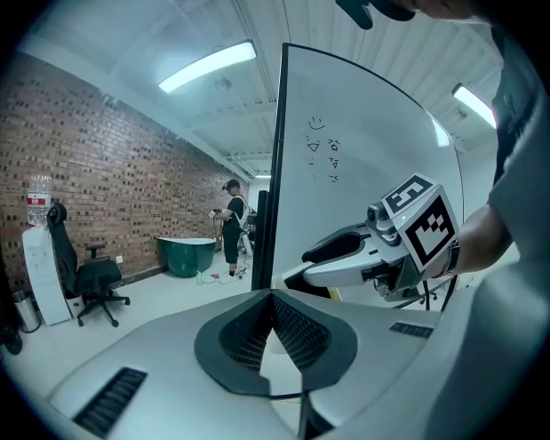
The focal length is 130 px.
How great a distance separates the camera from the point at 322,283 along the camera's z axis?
14.4cm

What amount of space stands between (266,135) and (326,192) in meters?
3.126

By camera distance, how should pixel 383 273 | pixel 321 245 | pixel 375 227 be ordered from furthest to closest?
1. pixel 321 245
2. pixel 375 227
3. pixel 383 273

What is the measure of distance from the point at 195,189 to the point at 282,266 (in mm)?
3026

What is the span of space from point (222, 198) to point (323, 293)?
3.964 m

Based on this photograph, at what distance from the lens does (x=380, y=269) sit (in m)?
0.116

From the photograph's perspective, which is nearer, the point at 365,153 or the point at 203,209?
the point at 365,153

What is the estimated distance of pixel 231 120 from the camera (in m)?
2.225

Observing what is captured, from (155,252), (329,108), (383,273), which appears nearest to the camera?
(383,273)

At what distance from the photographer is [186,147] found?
219.3cm

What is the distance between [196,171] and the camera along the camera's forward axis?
259.9cm

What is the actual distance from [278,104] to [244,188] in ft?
12.219

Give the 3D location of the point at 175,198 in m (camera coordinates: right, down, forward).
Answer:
(-1.831, -0.398, 2.118)

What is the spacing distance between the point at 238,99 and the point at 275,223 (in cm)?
257.2

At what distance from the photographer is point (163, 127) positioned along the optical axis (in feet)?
5.235

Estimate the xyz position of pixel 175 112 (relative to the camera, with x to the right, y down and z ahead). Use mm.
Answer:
(-1776, -1945, 1676)

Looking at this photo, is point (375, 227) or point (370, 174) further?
point (370, 174)

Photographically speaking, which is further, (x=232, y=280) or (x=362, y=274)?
(x=232, y=280)

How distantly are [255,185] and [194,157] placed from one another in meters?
1.802

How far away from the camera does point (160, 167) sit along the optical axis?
67.74 inches

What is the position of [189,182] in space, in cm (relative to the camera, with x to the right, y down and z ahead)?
(-175.6, -77.6, 243.8)

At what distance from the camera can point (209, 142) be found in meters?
2.754

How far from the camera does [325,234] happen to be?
0.906 ft
